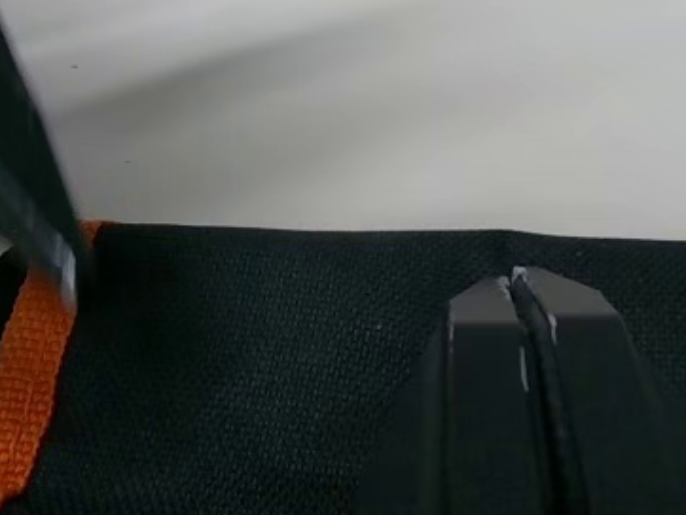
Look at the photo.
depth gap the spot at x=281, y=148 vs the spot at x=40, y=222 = 4.7 centimeters
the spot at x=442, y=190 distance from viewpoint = 13.6 centimeters
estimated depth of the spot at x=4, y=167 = 9.8 centimeters
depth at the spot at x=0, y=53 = 9.1 centimeters
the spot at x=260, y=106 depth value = 16.2 centimeters
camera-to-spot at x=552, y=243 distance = 11.5 centimeters
